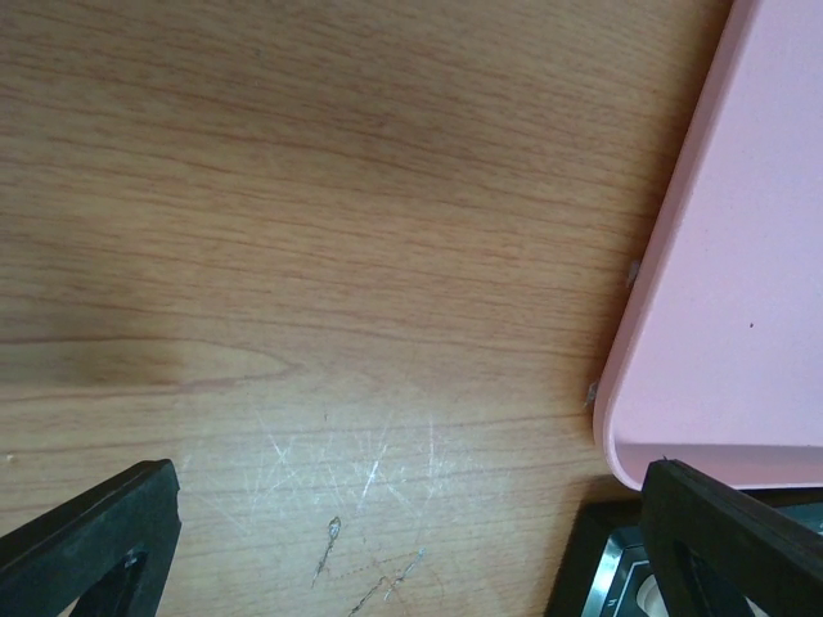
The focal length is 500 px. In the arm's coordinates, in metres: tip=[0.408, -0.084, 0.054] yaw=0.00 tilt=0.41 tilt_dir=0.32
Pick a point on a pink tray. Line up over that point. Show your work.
Pink tray: at (713, 379)
Where the gripper would land: (351, 398)
Gap right in the picture ≈ 0.133 m
Gap up in the picture ≈ -0.017 m, ignoring height (the point only appears above the landing spot because of the viewpoint)
Picture right, in the arm's axes = (cos(yaw), sin(yaw)) = (cos(0.00), sin(0.00)) = (1.000, 0.000)
Picture up, in the arm's axes = (-sin(yaw), cos(yaw)) = (0.000, 1.000)
Move = gap right * picture right + gap up * picture up = 0.133 * (1.000, 0.000) + (-0.017) * (0.000, 1.000) = (0.133, -0.017) m
Target = tip + move = (0.408, -0.084) + (0.133, -0.017) = (0.541, -0.101) m
Distance to move = sqrt(0.133^2 + (-0.017)^2) = 0.134 m
Lined up before the move (within 0.02 m)? 0.134 >= 0.02, so no
